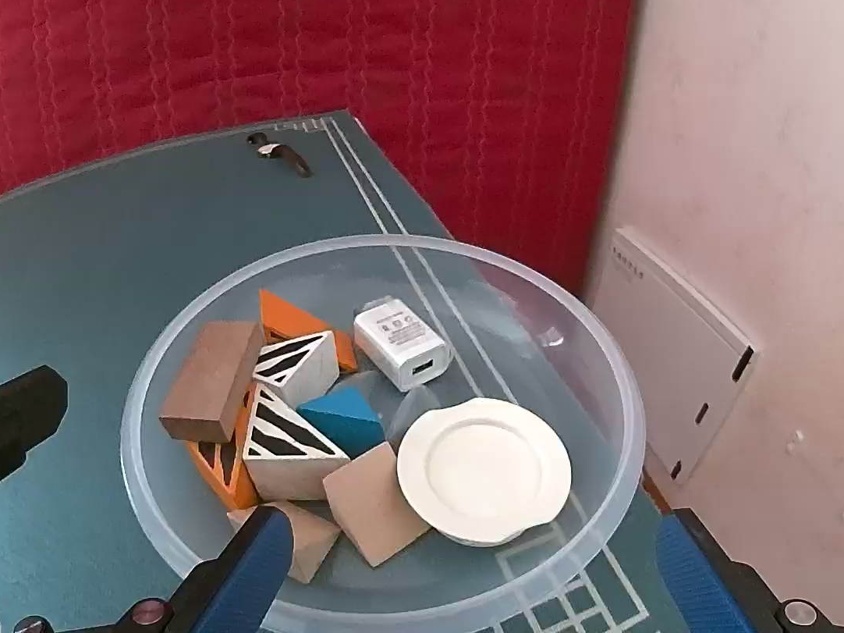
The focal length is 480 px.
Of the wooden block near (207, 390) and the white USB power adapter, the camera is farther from the white USB power adapter.
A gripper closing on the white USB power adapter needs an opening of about 32 mm.
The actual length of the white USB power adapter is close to 48 mm.
